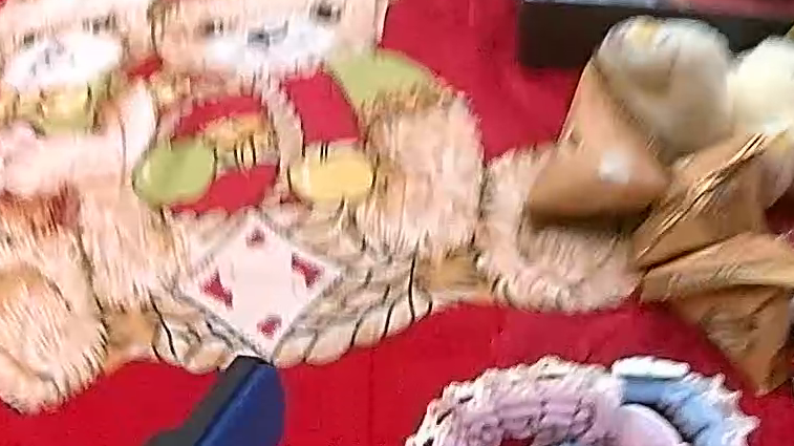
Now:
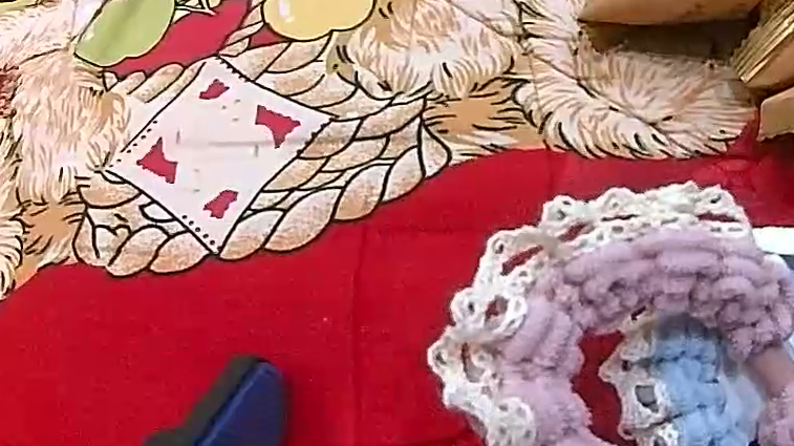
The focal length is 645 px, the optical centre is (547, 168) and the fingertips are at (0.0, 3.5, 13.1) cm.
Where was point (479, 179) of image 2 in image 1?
[450, 324]
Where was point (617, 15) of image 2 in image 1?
[549, 208]
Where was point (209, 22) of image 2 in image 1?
[245, 179]
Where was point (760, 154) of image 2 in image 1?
[642, 310]
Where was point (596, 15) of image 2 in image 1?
[534, 205]
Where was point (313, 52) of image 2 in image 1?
[330, 216]
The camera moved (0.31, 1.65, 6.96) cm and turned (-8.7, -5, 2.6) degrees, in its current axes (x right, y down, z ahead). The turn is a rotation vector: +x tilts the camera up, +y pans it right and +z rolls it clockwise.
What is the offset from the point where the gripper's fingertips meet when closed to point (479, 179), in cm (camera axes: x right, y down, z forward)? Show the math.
Same point in image 1: (450, 324)
Lens distortion: too large to triangulate
Depth ≈ 13.6 cm
Right of the camera = (x - centre x) * depth / focal length = (479 - 547) * 13.6 / 645 = -1.4 cm
Down from the camera = (y - centre y) * depth / focal length = (179 - 168) * 13.6 / 645 = 0.2 cm
Offset = (right, down, depth) - fingertips = (-1.4, 0.2, 13.6) - (0.0, 3.5, 13.1) = (-1.4, -3.3, 0.5) cm
Between the fingers? no
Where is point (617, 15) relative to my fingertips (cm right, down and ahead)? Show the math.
Same point in image 1: (549, 208)
Lens distortion: small
With the camera's turn undone = (549, 208) rotated by (8.7, 5, -2.6) degrees = (605, 108)
Parallax in y = 108 - 15 = 93 px
Pixels from centre = 108 - 168 = -60 px
Depth = (focal length * move down - pixels from centre * move ahead) / parallax = (645 * 1.65 - (-60) * 6.96) / 93 = (1064.25 - (-417.6)) / 93 = 1481.85 / 93 = 15.9 cm
Right of the camera = (x - centre x) * depth / focal length = (617 - 547) * 15.9 / 645 = 1.7 cm
Down from the camera = (y - centre y) * depth / focal length = (15 - 168) * 15.9 / 645 = -3.8 cm
Offset = (right, down, depth) - fingertips = (1.7, -3.8, 15.9) - (0.0, 3.5, 13.1) = (1.7, -7.3, 2.8) cm
Between the fingers? no
